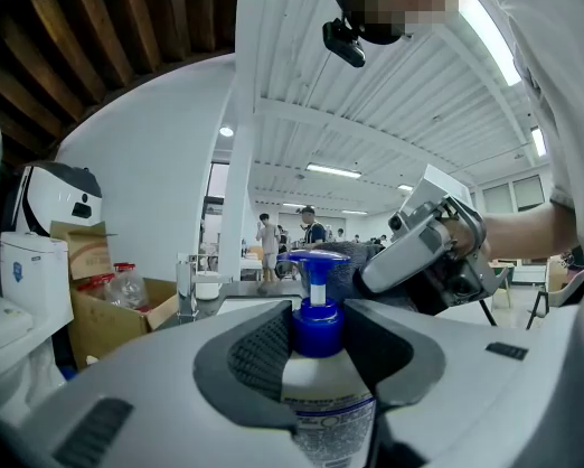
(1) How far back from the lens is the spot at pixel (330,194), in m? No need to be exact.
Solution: 4.62
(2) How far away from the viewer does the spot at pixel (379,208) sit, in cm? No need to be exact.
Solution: 452
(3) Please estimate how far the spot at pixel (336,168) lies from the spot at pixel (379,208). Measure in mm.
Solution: 2338
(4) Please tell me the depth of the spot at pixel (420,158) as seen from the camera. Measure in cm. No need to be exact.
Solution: 237
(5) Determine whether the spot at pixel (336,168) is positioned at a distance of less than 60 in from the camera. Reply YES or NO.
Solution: NO
